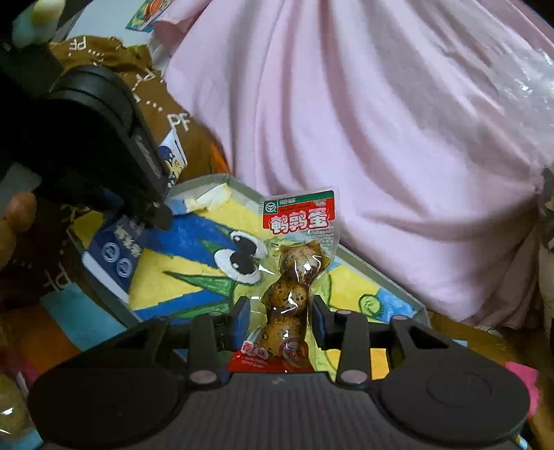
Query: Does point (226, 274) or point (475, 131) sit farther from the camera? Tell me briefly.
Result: point (475, 131)
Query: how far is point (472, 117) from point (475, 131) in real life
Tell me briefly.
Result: 2.5 centimeters
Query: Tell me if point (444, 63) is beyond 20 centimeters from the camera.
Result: Yes.
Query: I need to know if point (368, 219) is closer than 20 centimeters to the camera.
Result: No.
